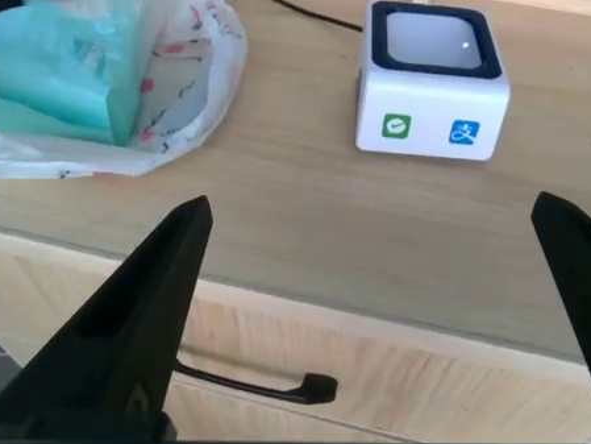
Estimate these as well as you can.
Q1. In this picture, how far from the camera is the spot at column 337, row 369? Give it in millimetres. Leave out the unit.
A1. 274

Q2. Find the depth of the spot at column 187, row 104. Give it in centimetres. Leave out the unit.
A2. 32.6

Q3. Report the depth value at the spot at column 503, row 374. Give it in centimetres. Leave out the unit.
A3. 22.5

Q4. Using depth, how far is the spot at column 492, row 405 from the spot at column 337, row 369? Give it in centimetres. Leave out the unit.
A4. 10.1

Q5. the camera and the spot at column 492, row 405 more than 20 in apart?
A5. no

